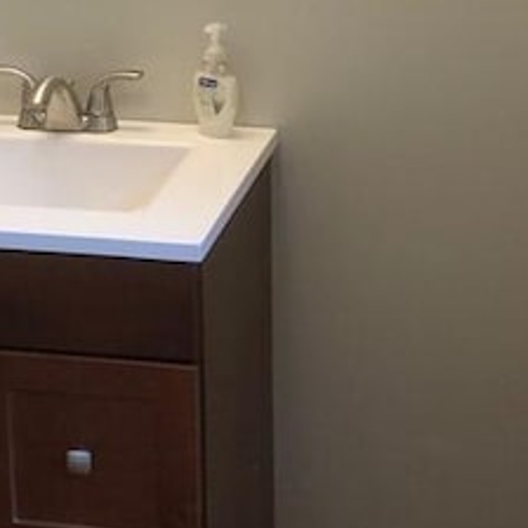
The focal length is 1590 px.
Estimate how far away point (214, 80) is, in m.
2.186
